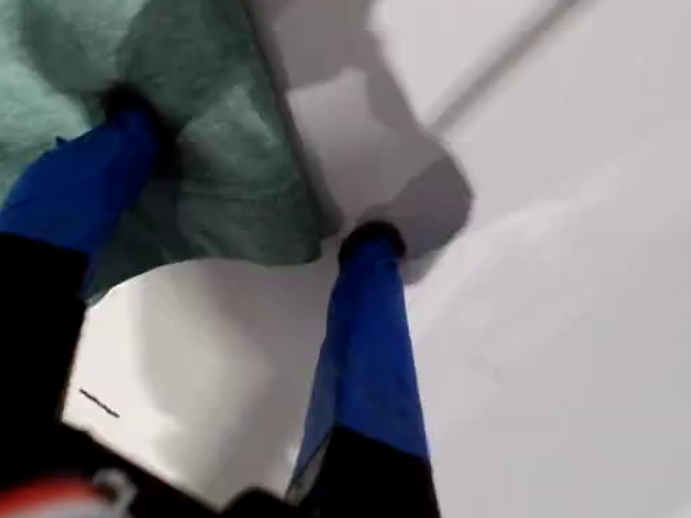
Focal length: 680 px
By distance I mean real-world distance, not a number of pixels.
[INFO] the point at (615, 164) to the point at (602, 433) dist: 8.9 centimeters
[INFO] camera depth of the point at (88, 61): 14.3 centimeters
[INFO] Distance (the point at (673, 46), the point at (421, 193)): 6.0 centimeters
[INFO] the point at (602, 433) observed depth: 19.9 centimeters
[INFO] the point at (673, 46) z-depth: 13.2 centimeters
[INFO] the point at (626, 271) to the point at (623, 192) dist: 2.2 centimeters
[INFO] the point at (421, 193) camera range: 16.4 centimeters
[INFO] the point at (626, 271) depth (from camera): 16.4 centimeters
